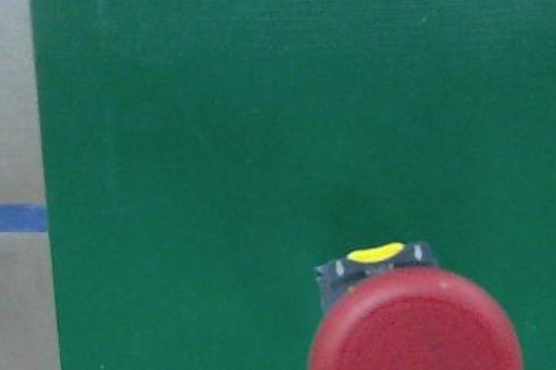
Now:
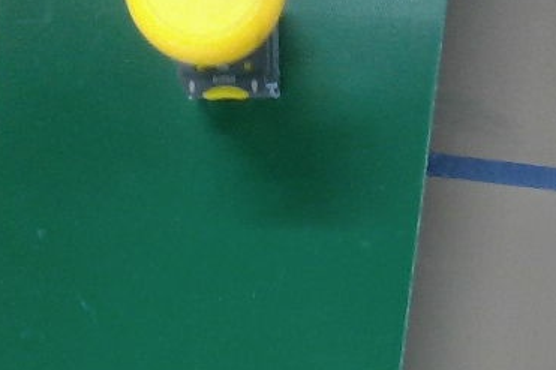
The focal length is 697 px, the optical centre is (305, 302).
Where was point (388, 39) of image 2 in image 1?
[534, 75]
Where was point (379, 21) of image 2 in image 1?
[520, 55]
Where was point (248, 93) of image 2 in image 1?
moved
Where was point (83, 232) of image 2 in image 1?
[183, 361]
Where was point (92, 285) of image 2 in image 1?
out of view
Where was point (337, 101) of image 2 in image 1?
[479, 158]
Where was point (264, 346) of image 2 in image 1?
out of view
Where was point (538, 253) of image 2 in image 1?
out of view
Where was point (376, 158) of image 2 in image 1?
[534, 220]
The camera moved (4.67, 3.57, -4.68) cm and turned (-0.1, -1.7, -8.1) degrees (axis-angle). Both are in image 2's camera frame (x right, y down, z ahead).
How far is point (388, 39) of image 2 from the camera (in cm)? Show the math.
Match in image 1: (534, 75)
Lens distortion: small
Without the rotation = (534, 75) rotated by (0.1, 1.7, 8.1) degrees = (587, 108)
Shift in x = 587 - 388 = 199 px
Pixels from centre = 587 - 305 = 282 px
Depth = (focal length * move right - pixels from centre * move ahead) / shift = (697 * 4.67 - 282 * (-4.68)) / 199 = (3254.99 - (-1319.76)) / 199 = 4574.75 / 199 = 23.0 cm
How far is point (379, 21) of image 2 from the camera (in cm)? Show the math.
Match in image 1: (520, 55)
Lens distortion: small
Without the rotation = (520, 55) rotated by (0.1, 1.7, 8.1) degrees = (576, 86)
Shift in x = 576 - 379 = 197 px
Pixels from centre = 576 - 305 = 271 px
Depth = (focal length * move right - pixels from centre * move ahead) / shift = (697 * 4.67 - 271 * (-4.68)) / 197 = (3254.99 - (-1268.28)) / 197 = 4523.27 / 197 = 23.0 cm
